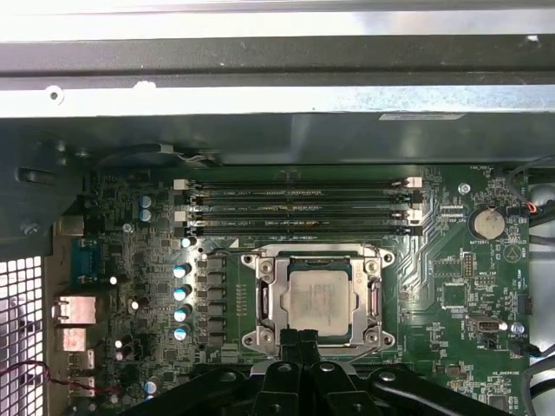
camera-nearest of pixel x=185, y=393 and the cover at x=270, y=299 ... Pixel x=185, y=393.
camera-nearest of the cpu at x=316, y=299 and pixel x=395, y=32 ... Pixel x=395, y=32.
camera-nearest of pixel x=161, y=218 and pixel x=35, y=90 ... Pixel x=35, y=90.
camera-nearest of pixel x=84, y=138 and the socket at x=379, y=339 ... Pixel x=84, y=138.
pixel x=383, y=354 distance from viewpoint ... 23.1 centimeters.
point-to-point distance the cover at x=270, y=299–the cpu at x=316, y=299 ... 3.0 centimeters.
